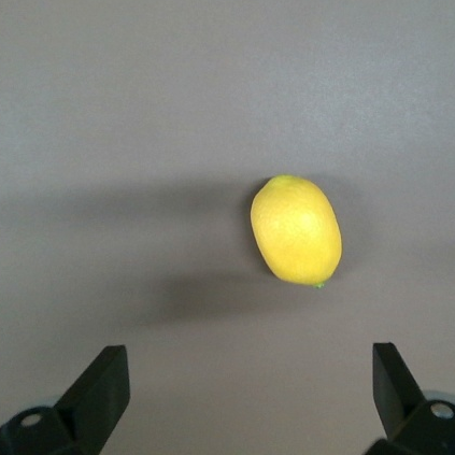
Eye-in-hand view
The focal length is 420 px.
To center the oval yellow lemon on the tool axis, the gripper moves 24 mm to the right and 25 mm up.
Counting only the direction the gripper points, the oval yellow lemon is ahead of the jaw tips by 123 mm.
